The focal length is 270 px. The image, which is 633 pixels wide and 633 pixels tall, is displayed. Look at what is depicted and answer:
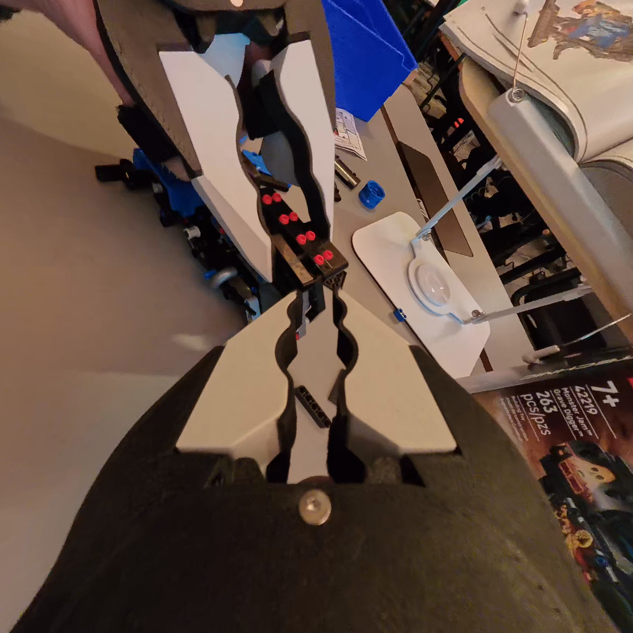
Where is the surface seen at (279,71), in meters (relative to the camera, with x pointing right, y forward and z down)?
(-0.017, 0.127, -0.114)

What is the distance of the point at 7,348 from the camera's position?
14.4 centimetres

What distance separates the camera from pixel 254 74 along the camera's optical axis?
0.141 meters

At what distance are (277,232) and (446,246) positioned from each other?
1.277 ft

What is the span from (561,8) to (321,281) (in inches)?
12.22

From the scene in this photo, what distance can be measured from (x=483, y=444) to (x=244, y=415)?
5.8cm

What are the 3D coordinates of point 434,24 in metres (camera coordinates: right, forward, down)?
(0.341, 0.786, -0.840)

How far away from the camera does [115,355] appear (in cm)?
16.6

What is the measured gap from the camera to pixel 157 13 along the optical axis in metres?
0.097

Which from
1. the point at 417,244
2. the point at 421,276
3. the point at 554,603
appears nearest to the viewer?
the point at 554,603

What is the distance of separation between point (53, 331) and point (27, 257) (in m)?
0.050

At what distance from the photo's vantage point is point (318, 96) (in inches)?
5.54

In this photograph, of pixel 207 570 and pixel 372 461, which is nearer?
pixel 207 570

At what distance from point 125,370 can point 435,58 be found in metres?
2.831

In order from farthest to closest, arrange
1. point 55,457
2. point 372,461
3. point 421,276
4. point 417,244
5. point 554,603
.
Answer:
point 417,244 > point 421,276 > point 55,457 > point 372,461 > point 554,603

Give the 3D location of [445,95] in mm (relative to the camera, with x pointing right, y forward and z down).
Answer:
(1010, 2121, -1722)

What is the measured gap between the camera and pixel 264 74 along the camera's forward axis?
137mm

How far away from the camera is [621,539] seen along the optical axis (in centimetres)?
15.0

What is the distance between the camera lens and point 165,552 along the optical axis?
4.4 cm

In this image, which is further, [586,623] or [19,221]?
[19,221]

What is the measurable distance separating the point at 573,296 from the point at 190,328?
1.087ft

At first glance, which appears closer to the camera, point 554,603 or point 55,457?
point 554,603

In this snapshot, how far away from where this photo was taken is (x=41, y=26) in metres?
0.231
